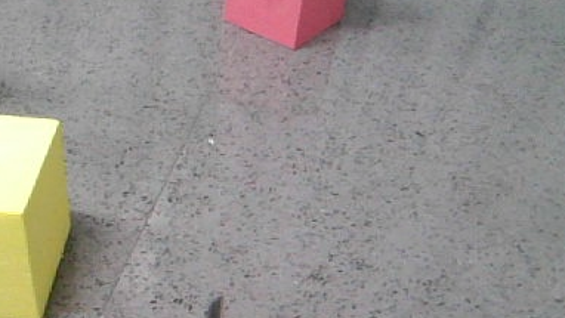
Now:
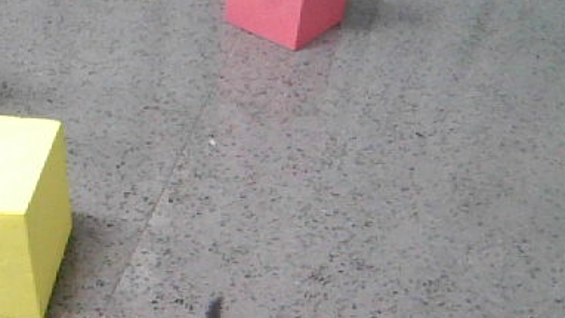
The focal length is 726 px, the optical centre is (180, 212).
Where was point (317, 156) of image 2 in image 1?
[316, 155]
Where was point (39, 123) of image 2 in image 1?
[37, 122]
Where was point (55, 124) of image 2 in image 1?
[54, 124]
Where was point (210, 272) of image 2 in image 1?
[209, 272]
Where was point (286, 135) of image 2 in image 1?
[285, 134]
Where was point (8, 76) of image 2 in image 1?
[6, 75]
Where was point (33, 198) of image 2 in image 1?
[31, 198]
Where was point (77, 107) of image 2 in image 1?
[76, 106]
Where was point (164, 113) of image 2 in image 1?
[164, 112]
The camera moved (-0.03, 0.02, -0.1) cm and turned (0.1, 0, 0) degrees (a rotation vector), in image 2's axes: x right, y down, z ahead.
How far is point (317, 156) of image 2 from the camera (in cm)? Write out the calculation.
In image 1: (316, 155)
Lens distortion: small
Corrected for the turn = (316, 155) rotated by (-0.1, 0, 0) degrees = (316, 156)
Shift in x = 316 - 317 = -1 px, too small to triangulate
Depth ≈ 39.6 cm
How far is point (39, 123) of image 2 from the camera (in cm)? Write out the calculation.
In image 1: (37, 122)
Lens distortion: small
Corrected for the turn = (37, 122) rotated by (-0.1, 0, 0) degrees = (37, 123)
Shift in x = 37 - 39 = -2 px, too small to triangulate
Depth ≈ 30.3 cm
